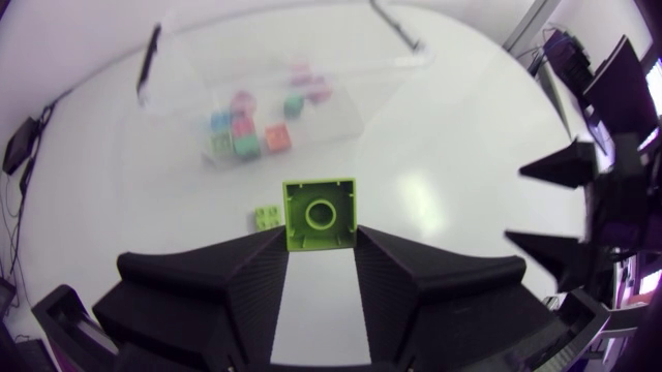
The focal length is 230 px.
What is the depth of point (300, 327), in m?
0.24
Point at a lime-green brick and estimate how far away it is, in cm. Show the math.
Position in the image: (320, 214)
Opposite edges: (285, 216), (355, 213)
Size in pixels = √((355 − 285)² + (216 − 213)²) = 70 px
True size ≈ 3.2 cm
Depth = focal length × true size ÷ size in pixels = 230 × 3.2 ÷ 70 = 10.5 cm
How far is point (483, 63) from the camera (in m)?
0.50
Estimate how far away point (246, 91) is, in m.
0.16
